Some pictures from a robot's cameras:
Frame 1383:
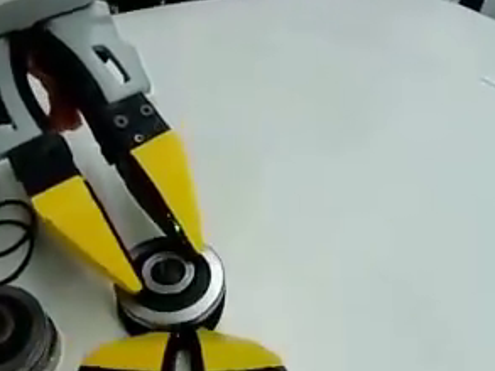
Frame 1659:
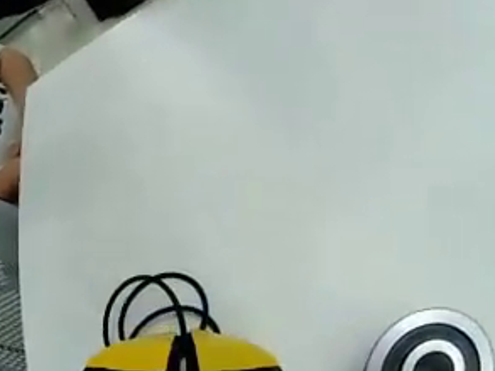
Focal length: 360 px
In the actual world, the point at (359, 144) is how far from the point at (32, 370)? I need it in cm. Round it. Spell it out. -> twenty centimetres
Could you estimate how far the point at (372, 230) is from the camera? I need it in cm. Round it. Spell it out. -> fourteen centimetres
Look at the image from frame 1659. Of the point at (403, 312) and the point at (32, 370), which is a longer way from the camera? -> the point at (32, 370)
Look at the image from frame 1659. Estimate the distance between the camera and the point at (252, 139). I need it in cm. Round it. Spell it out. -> twenty centimetres
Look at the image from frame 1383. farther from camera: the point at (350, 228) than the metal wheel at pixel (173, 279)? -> yes
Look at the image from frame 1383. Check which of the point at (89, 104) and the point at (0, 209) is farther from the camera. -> the point at (0, 209)
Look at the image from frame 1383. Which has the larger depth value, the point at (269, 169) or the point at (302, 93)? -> the point at (302, 93)
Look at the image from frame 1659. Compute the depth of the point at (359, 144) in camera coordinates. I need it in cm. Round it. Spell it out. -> seventeen centimetres
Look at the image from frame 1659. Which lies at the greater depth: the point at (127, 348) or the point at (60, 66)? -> the point at (60, 66)
